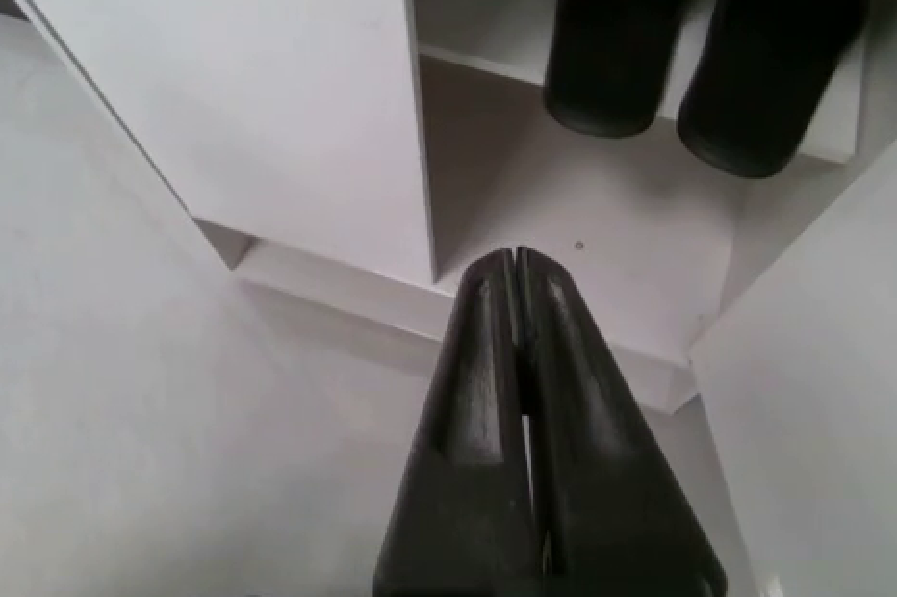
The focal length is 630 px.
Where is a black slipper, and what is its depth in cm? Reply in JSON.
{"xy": [792, 0], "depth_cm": 39.4}
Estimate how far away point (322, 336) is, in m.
0.789
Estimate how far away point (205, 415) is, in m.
0.782
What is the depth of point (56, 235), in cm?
84.8
